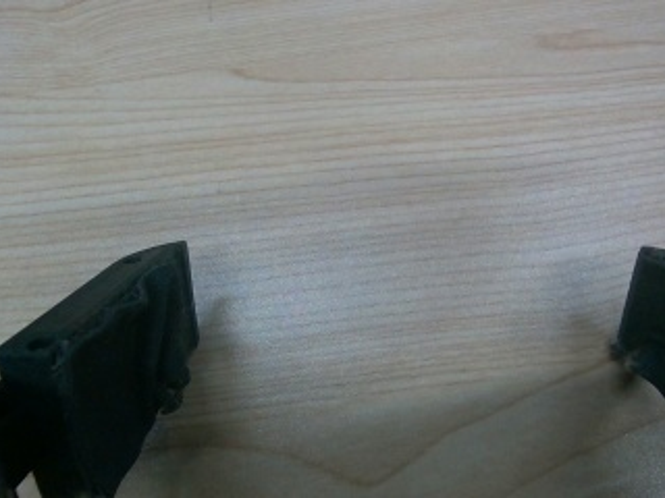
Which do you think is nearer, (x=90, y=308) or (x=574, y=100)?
(x=90, y=308)

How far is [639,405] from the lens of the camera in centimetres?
8.6

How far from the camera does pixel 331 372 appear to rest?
0.306 feet

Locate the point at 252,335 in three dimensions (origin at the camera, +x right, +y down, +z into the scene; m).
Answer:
(-0.017, 0.018, 0.098)

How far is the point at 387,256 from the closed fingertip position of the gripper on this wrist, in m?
0.01

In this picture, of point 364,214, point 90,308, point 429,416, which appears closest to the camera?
point 90,308

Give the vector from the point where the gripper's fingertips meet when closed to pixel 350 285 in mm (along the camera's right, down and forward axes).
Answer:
(-14, 1, -11)

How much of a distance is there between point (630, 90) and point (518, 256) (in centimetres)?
6.5

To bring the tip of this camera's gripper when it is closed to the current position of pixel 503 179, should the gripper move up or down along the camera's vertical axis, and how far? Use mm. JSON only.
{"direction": "up", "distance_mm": 25}

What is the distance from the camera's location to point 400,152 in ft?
0.38

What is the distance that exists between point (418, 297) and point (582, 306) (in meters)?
0.04

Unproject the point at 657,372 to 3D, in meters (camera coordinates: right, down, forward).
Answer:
(0.056, 0.021, 0.073)

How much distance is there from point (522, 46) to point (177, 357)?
12.5 cm

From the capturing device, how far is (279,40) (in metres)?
0.14

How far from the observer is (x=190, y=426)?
0.09 metres

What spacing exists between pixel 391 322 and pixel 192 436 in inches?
1.80

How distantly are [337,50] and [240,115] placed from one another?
36 millimetres

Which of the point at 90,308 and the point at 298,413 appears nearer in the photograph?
the point at 90,308

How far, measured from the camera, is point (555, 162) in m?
0.11

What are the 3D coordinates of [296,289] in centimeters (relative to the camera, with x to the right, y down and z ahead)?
(-0.8, 0.9, 10.1)

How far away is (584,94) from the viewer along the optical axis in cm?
12.1

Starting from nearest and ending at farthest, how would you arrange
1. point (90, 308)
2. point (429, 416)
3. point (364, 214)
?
point (90, 308) < point (429, 416) < point (364, 214)

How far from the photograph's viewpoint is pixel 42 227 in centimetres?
11.3

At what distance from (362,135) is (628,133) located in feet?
0.23

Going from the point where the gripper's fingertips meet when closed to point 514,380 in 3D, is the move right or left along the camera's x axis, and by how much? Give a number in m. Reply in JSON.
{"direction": "right", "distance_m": 0.019}

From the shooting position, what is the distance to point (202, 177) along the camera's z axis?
11.6cm

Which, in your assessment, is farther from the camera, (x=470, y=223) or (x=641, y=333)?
(x=470, y=223)
